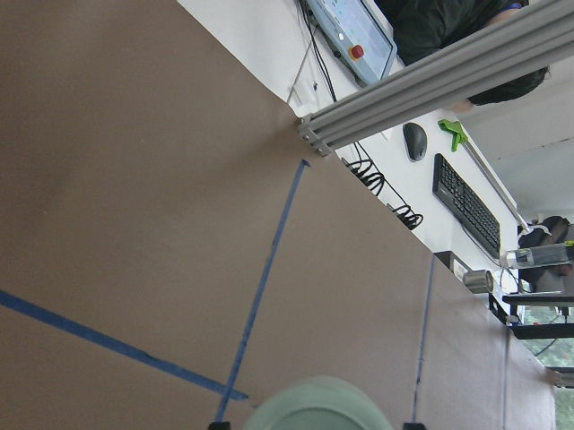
Q: Guess how far the spot at 126,33 is from the lens. In millimetres, please.
A: approximately 461 mm
Q: Estimate the distance between the camera and the spot at 15,44. In millimetres, please.
A: approximately 377 mm
Q: Estimate how far the spot at 126,33 lies from the spot at 124,64 in the physical scene. In millimetres, please.
A: approximately 38 mm
Q: closer one? the spot at 103,341 / the spot at 124,64
A: the spot at 103,341
Q: Ranking the spot at 20,218 and the spot at 405,21 by distance from the camera, which comes out farther?
A: the spot at 405,21
Q: camera to the spot at 60,230 distance pls
In millimetres, please.
A: approximately 372 mm
Q: How far off is the spot at 20,218 from the spot at 15,44 in millimetres?
A: approximately 162 mm
Q: Distance from the spot at 60,230 to the spot at 405,21 in millimetres?
A: approximately 1134 mm
